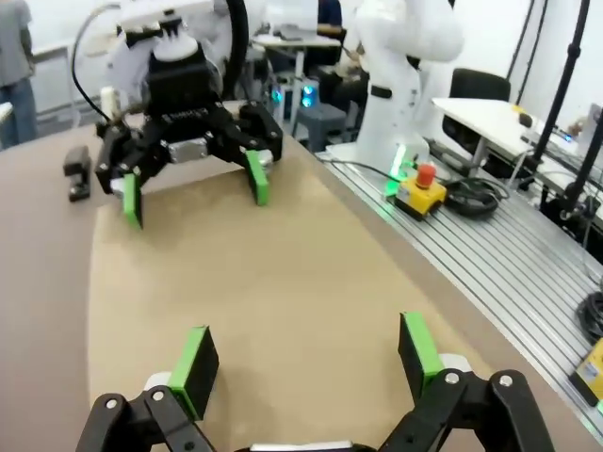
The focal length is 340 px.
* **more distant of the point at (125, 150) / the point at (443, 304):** point at (443, 304)
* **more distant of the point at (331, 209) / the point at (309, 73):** point at (309, 73)
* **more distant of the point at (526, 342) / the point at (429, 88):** point at (429, 88)
